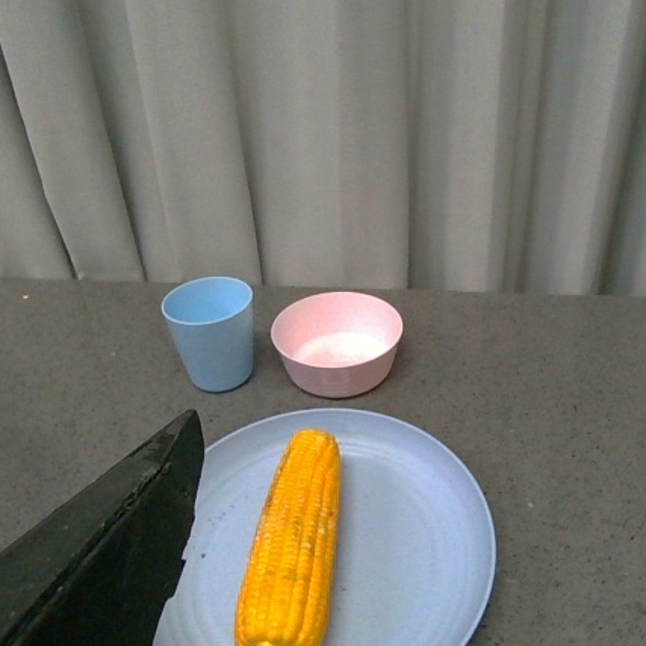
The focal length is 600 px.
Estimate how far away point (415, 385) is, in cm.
54.3
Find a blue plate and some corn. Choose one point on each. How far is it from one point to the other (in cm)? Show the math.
Blue plate: at (416, 543), depth ≈ 39.3 cm
Corn: at (286, 589), depth ≈ 31.8 cm
Difference across the image ≈ 7.3 cm
Depth difference = 39.3 − 31.8 = 7.5 cm
Straight-line distance = √(difference across the image² + depth difference²) = √(7.3² + 7.5²) = 10.5 cm
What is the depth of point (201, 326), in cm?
48.8
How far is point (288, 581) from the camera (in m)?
0.322
